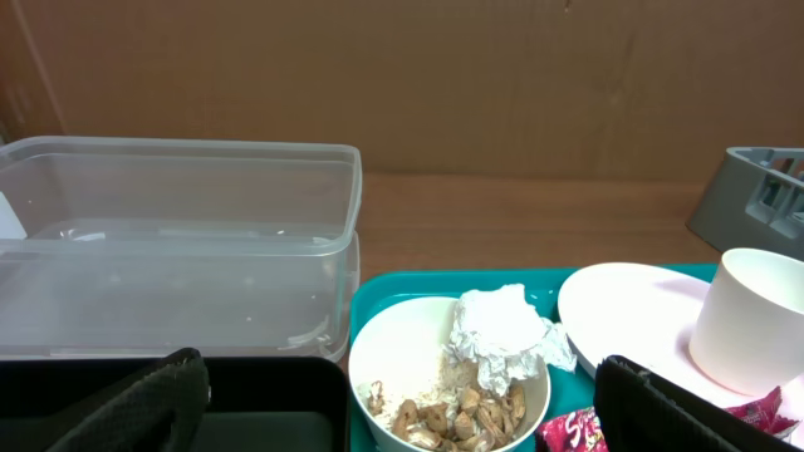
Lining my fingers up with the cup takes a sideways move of 23.1 cm to the right.
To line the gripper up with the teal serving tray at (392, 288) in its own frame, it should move 1.1 cm to the left and 13.8 cm down.
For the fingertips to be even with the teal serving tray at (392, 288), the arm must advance 23.4 cm.
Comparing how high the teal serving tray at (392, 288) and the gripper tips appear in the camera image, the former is higher.
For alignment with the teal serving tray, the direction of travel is left.
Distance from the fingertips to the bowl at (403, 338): 20.6 cm.
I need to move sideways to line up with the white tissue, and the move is 6.3 cm to the right.
